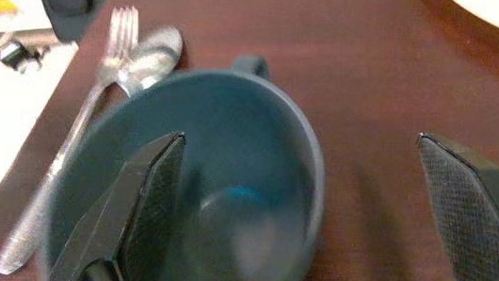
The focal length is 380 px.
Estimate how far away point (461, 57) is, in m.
0.222
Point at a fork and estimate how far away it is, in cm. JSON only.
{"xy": [21, 243], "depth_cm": 20.2}
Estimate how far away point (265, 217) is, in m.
0.174
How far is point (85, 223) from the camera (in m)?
0.071
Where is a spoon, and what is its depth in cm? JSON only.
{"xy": [152, 59], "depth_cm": 26.1}
